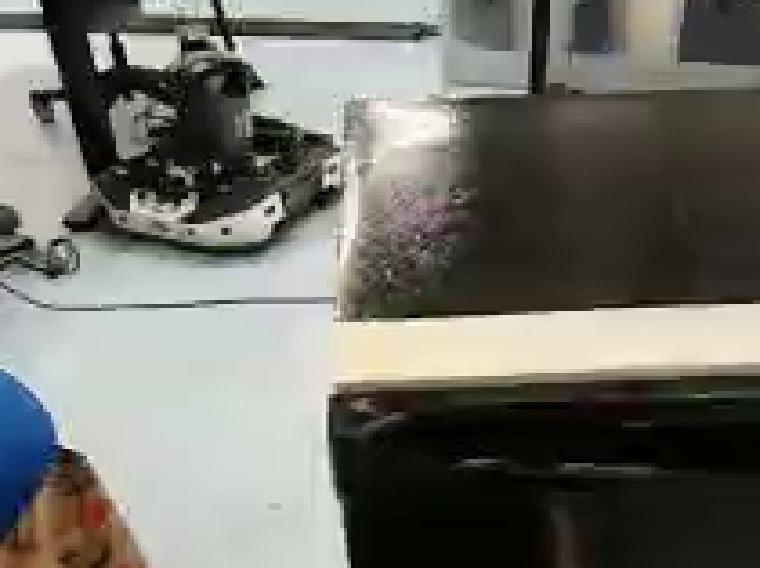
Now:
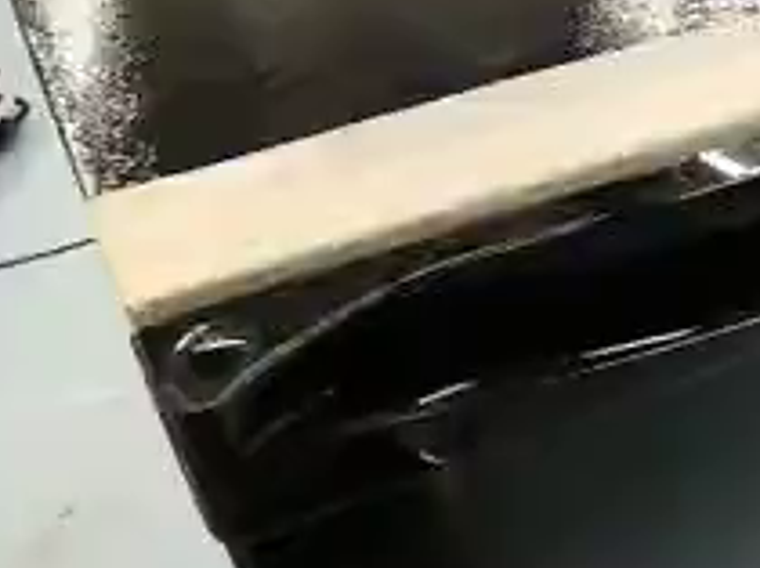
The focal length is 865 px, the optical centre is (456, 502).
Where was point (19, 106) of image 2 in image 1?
[347, 178]
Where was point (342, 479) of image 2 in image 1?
[412, 488]
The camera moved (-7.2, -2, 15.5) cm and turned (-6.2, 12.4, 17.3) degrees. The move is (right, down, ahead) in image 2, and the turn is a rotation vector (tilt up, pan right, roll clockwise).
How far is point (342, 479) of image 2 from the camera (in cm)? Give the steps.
Match in image 1: (412, 488)
Lens distortion: small
Corrected for the turn = (412, 488) rotated by (6.2, -12.4, -17.3) degrees = (204, 436)
Shift in x = 204 - 342 = -138 px
Pixels from centre = 204 - 456 = -252 px
Depth = (focal length · move right - pixels from centre · move ahead) / shift = (865 · (-7.2) - (-252) · 15.5) / (-138) = (-6228 - (-3906)) / (-138) = -2322 / (-138) = 16.8 cm
